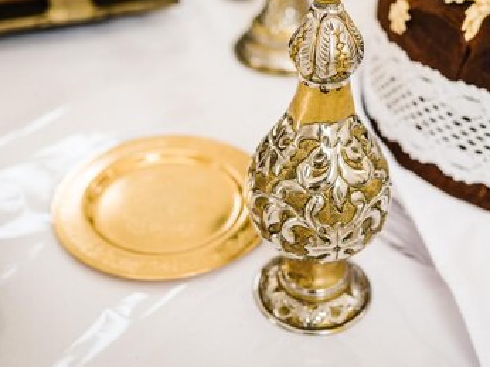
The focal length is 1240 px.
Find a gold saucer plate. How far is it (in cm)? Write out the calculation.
Location: (157, 209)
Opposite edges: (54, 218), (242, 200)
Span in pixels = √((242 - 54)² + (218 - 200)²) = 189 px
Physical span ≈ 12.3 cm
Distance from the camera = focal length · physical span / span in pixels = 1240 · 12.3 / 189 = 80.7 cm
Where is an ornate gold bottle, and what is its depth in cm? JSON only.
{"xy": [317, 160], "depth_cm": 68.3}
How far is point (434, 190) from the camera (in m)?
0.81
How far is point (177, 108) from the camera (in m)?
0.92
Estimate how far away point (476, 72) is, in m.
0.76
